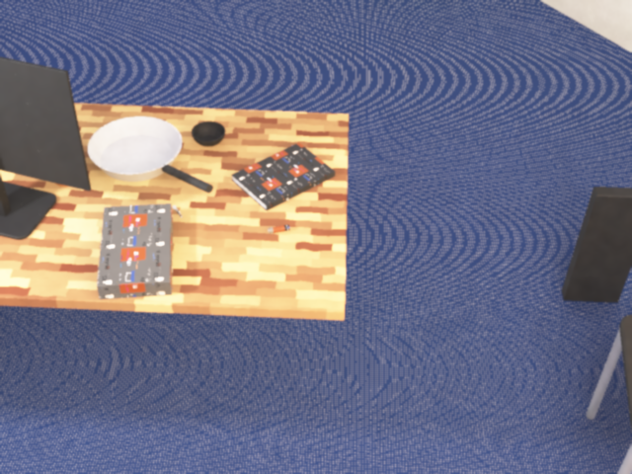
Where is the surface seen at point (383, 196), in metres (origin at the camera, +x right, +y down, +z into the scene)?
(0.269, -0.163, 3.591)

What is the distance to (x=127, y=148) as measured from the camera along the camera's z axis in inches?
93.58

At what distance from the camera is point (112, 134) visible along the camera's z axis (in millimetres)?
2392

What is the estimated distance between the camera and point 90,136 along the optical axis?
2.416m

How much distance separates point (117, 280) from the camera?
197.8 centimetres

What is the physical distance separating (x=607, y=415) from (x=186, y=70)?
95.82 inches

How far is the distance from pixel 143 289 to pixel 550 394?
1.512m

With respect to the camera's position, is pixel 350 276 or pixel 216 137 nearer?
pixel 216 137

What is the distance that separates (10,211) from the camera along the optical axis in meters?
2.182

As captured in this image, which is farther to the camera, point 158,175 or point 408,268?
point 408,268

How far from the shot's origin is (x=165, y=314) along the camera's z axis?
10.228ft

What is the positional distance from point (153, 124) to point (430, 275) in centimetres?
129.3

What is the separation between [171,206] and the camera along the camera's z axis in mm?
2159

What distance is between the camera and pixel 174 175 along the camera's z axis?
7.353ft

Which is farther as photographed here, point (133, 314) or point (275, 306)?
point (133, 314)

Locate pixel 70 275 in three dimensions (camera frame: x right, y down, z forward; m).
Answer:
(-0.557, 0.086, 2.049)

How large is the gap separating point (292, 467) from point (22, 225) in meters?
1.098
